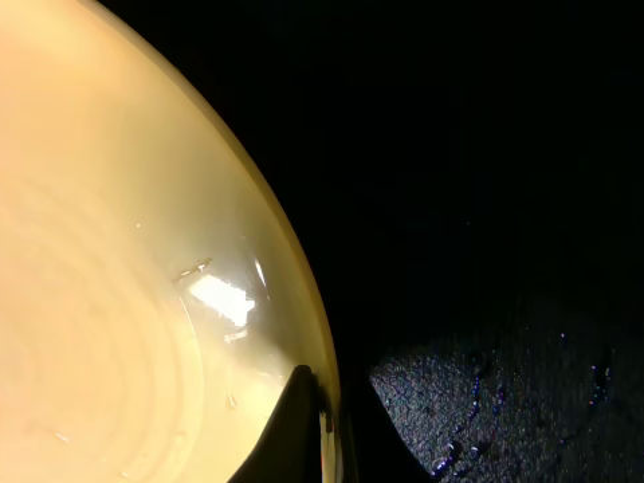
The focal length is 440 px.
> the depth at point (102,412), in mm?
104
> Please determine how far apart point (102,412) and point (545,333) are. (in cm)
10.4
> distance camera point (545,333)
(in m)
0.093
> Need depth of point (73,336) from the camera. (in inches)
3.8
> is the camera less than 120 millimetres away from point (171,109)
yes
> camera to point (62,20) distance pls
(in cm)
7.9
